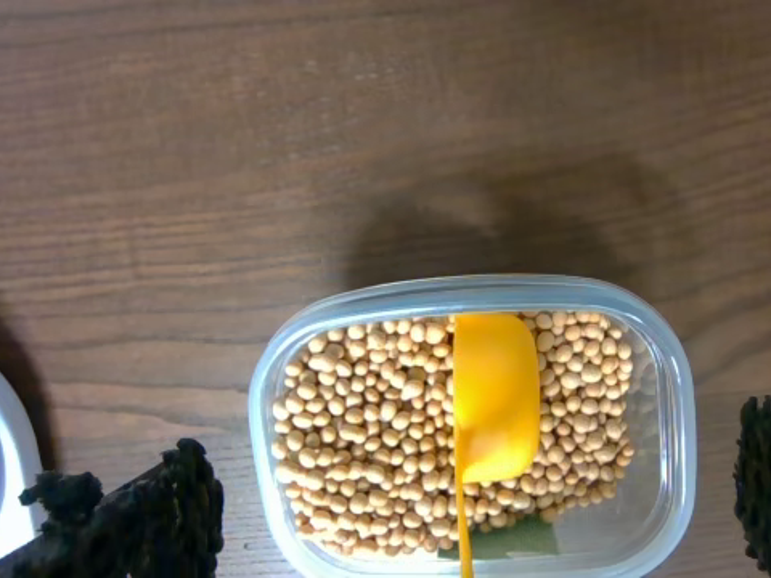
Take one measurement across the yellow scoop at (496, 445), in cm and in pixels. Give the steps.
Actual size ≈ 3.1 cm
Edges: (455, 445), (537, 445)
Apparent size = 537 - 455 = 82 px
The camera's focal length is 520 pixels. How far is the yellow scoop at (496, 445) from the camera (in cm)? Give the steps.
Depth = focal length · actual size / apparent size = 520 · 3.1 / 82 = 19.7 cm
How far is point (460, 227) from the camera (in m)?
0.250
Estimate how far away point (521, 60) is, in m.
0.238
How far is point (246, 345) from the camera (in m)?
0.264
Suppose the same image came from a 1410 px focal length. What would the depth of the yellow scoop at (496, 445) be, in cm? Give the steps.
Depth = focal length · actual size / apparent size = 1410 · 3.1 / 82 = 53.3 cm
